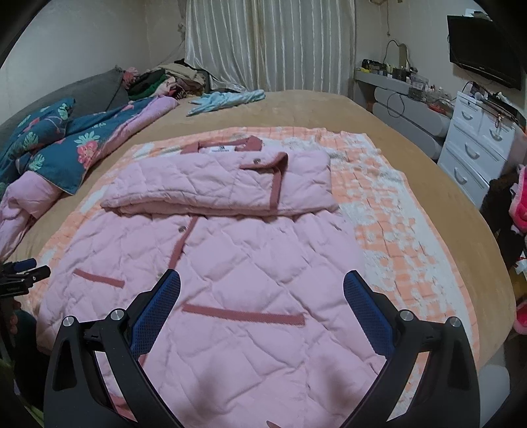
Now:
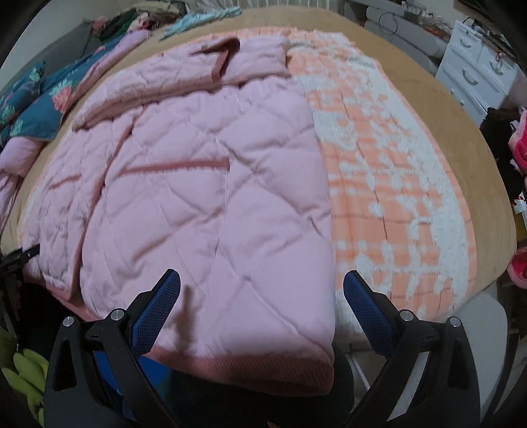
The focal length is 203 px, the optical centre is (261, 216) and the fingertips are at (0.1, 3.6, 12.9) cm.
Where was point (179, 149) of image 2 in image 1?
[253, 298]
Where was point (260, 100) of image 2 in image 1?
[320, 245]
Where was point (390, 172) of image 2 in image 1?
[419, 303]
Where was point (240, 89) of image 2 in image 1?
[294, 222]
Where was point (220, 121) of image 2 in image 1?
[290, 272]
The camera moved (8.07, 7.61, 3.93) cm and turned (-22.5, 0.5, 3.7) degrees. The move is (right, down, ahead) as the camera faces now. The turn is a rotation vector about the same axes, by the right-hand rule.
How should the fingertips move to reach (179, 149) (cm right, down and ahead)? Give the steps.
In image 1: (253, 298)
Lens distortion: too large to triangulate
Depth ≈ 19.9 cm
Right of the camera ≈ -9.0 cm
Down from the camera ≈ -7.2 cm
Offset = (right, down, depth) - fingertips = (-9.0, -7.2, 19.9) - (0.1, 3.6, 12.9) = (-9.1, -10.8, 7.0) cm
Between the fingers? no
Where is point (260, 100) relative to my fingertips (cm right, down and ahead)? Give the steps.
In image 1: (320, 245)
Lens distortion: too large to triangulate
Depth ≈ 22.6 cm
Right of the camera ≈ -0.2 cm
Down from the camera ≈ -14.6 cm
Offset = (right, down, depth) - fingertips = (-0.2, -14.6, 22.6) - (0.1, 3.6, 12.9) = (-0.3, -18.2, 9.7) cm
Between the fingers? no
